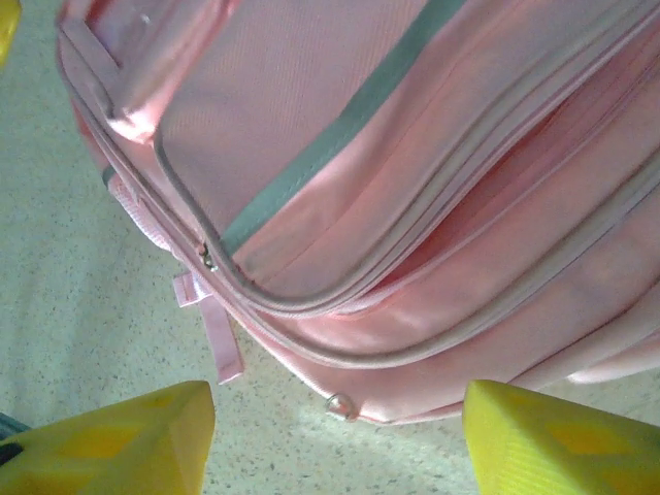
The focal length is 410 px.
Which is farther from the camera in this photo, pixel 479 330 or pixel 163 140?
pixel 163 140

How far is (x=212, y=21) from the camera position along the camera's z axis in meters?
0.197

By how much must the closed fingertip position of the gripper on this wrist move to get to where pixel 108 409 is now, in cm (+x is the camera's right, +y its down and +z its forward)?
(-4.4, -0.5, -1.7)

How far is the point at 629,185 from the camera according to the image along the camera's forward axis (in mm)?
139

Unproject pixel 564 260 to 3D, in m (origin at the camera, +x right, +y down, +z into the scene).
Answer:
(0.083, 0.003, 0.142)

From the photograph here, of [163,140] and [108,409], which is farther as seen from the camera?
[163,140]

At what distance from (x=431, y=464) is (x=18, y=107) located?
1.934 feet

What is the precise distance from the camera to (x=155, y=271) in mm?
366

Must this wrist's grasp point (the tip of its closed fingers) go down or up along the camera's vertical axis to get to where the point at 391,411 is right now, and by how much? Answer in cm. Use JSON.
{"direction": "down", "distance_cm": 3.4}

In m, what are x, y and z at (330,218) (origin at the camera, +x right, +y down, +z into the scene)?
(0.000, -0.012, 0.148)

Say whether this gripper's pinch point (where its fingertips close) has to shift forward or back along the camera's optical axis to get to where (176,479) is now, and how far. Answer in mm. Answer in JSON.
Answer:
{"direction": "back", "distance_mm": 18}

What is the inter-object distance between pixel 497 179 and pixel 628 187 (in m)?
0.045

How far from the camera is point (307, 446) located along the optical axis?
0.286m

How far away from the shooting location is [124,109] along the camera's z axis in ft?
0.733

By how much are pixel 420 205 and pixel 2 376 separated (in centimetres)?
56.1

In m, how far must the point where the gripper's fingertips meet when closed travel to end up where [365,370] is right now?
0.081

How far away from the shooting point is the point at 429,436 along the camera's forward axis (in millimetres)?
249

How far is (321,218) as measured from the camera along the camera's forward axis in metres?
0.149

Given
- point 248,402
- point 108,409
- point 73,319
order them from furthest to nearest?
point 73,319 → point 248,402 → point 108,409

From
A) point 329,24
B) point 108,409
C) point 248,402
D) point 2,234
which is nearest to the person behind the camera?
point 108,409

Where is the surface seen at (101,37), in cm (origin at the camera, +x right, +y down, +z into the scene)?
(-14.9, -13.9, 25.9)

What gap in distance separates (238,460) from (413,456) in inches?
5.58

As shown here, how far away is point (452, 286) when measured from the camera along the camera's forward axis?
14.9 centimetres

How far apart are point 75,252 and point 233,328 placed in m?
0.222

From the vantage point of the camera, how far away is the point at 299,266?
152 millimetres

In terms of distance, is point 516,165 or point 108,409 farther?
point 516,165

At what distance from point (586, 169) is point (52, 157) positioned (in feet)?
1.686
